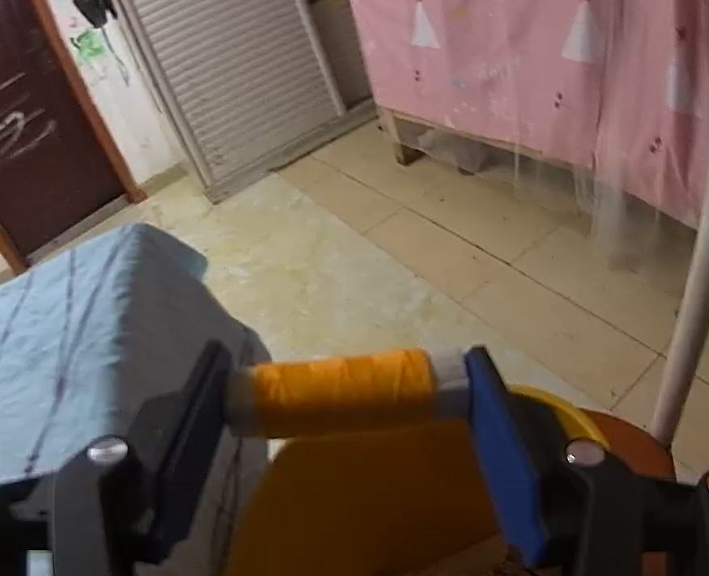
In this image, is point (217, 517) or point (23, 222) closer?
point (217, 517)

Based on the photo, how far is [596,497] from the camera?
0.218 feet

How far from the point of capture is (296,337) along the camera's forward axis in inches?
53.95

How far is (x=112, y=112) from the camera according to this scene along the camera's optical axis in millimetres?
2301

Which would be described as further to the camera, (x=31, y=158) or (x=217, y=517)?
(x=31, y=158)

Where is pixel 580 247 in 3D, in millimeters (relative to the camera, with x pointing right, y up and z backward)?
(621, 99, -1268)

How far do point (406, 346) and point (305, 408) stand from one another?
1134mm

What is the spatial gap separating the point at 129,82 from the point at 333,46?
109.4cm

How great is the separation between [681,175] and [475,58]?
2.222 ft

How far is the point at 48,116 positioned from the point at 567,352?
2.62 m

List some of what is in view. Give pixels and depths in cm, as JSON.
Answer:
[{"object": "yellow bin", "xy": [303, 537], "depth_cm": 32.1}]

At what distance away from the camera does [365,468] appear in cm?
34.8

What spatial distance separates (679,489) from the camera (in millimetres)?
67

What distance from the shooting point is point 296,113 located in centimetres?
219.4

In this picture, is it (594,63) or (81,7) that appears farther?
(81,7)

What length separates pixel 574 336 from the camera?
1072 mm

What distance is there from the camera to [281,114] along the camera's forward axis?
7.089 ft

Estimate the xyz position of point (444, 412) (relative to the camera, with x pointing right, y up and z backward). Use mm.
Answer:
(20, -28, -109)
